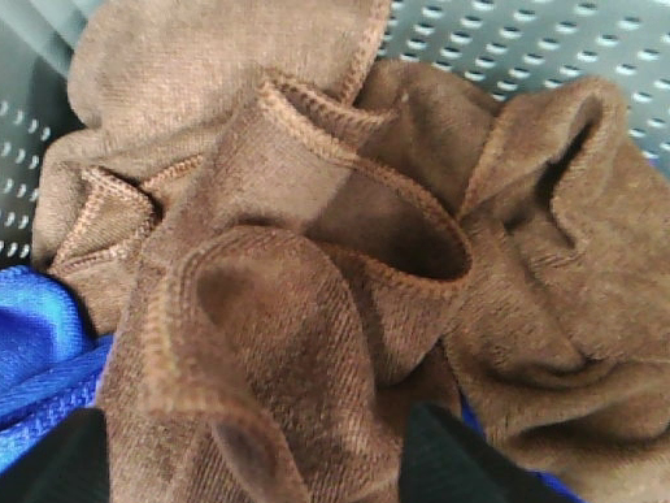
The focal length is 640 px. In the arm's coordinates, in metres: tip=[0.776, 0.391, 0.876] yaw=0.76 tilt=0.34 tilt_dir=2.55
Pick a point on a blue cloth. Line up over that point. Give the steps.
Blue cloth: at (18, 363)
Going straight down, the gripper lands at: (251, 451)
Gap right in the image ~ -0.077 m
Gap up in the image ~ 0.003 m
Image right, in the arm's axes = (cos(yaw), sin(yaw)) = (cos(0.76), sin(0.76)) = (0.725, 0.689)
Image up, in the arm's axes = (-sin(yaw), cos(yaw)) = (-0.689, 0.725)
Move = gap right * image right + gap up * image up = -0.077 * (0.725, 0.689) + 0.003 * (-0.689, 0.725) = (-0.058, -0.051) m
Goal = tip + move = (0.776, 0.391) + (-0.058, -0.051) = (0.718, 0.340) m
Length of the move = sqrt((-0.058)**2 + (-0.051)**2) = 0.077 m
Lined up before the move (within 0.02 m)? 0.077 >= 0.02, so no
